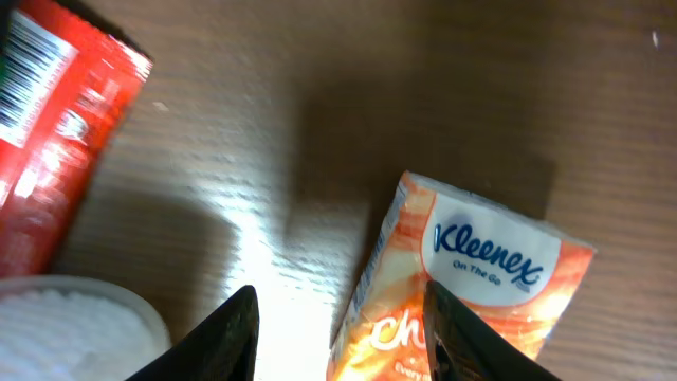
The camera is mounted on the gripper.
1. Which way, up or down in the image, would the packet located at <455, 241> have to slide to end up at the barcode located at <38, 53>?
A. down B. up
B
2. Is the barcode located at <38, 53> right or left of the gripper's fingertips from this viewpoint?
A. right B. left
B
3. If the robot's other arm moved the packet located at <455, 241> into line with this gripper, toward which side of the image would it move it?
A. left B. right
A
